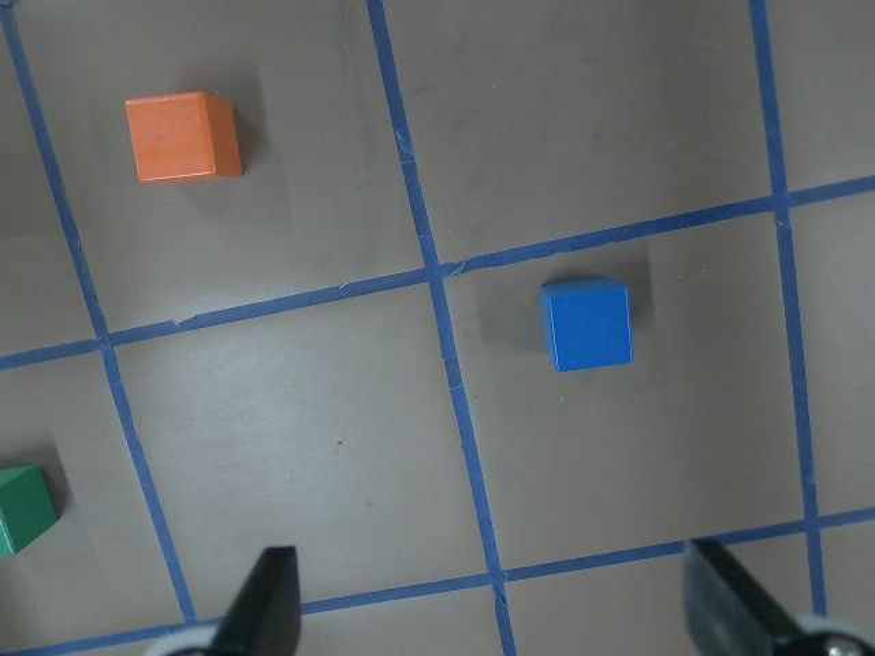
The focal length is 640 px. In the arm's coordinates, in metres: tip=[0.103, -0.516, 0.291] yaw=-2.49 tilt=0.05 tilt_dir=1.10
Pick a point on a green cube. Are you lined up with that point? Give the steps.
Green cube: at (29, 515)
Spot straight below the gripper: (476, 354)
Offset right in the image ≈ -0.329 m
Offset up in the image ≈ -0.113 m
Image right, in the arm's axes = (cos(yaw), sin(yaw)) = (cos(-2.49), sin(-2.49)) = (-0.795, -0.606)
Image up, in the arm's axes = (-sin(yaw), cos(yaw)) = (0.606, -0.795)
Move = offset right × image right + offset up × image up = -0.329 × (-0.795, -0.606) + (-0.113) × (0.606, -0.795) = (0.193, 0.289) m
Target = tip + move = (0.103, -0.516) + (0.193, 0.289) = (0.296, -0.227) m
Length of the move = √(0.193² + 0.289²) = 0.348 m
Lined up (within 0.02 m)? 0.348 ≥ 0.02, so no
